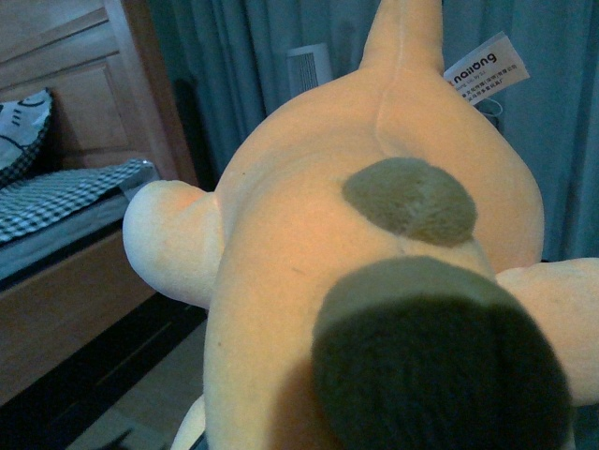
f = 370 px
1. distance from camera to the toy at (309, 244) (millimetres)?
70
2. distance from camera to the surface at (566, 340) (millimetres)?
87
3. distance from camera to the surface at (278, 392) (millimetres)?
68
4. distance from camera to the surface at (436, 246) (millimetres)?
73
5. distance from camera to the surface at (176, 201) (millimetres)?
138
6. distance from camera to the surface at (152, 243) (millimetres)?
129
